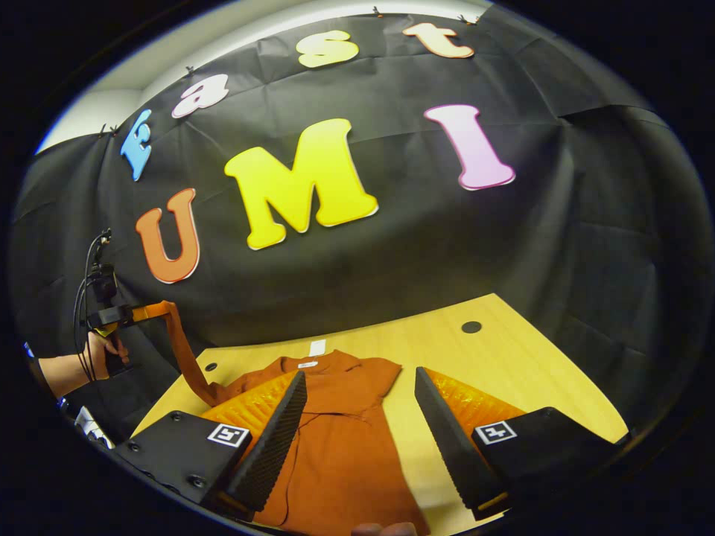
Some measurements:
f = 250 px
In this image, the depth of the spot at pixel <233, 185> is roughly 56.4 cm.
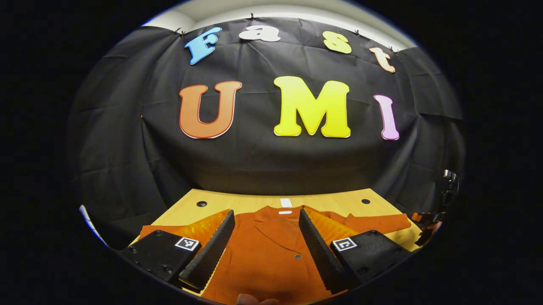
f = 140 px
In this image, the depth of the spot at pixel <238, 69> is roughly 50.5 cm.
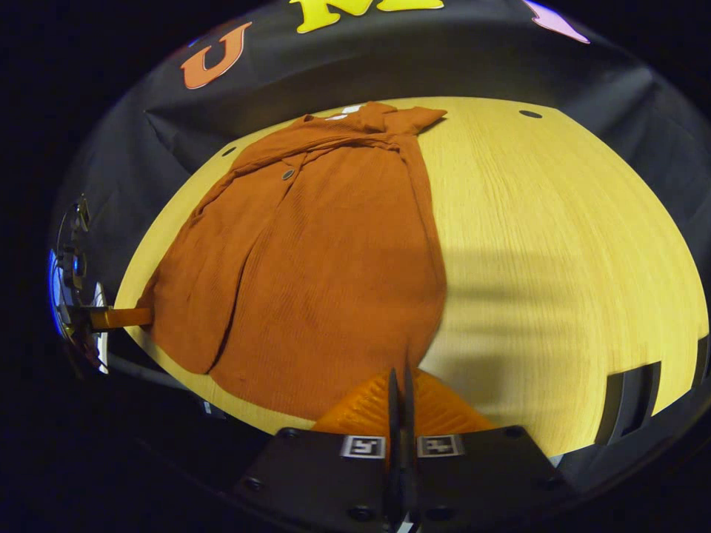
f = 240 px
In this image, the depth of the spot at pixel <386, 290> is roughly 17.5 cm.
